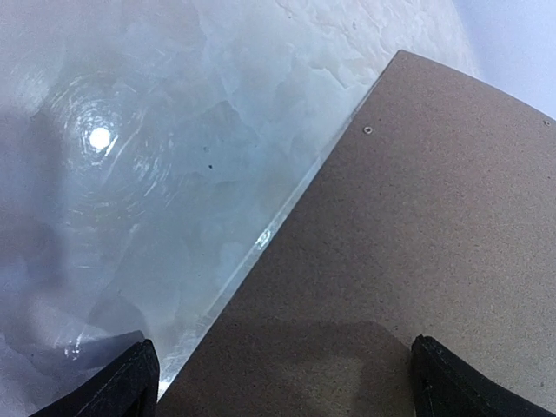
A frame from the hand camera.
### What's the distance from my viewpoint to point (129, 91)? A rough figure will do.
~9 centimetres

### What's the depth to point (99, 322)? A rough figure will do.
~9 centimetres

### Find the depth of point (464, 23). A rough figure will do.
~31 centimetres

### How far is point (129, 91) to point (99, 322)? A rough figure will do.
~8 centimetres

### What is the direct line distance between point (422, 185) and point (200, 201)? A rough figure will do.
~9 centimetres

### What's the z-distance of point (422, 185) from the camera? A rough figure will do.
~12 centimetres

### Now determine: point (200, 201) or point (76, 147), which is farther from the camera?
point (200, 201)

### How much is the distance from point (233, 82) to point (464, 23)? A rough figure will do.
~39 centimetres

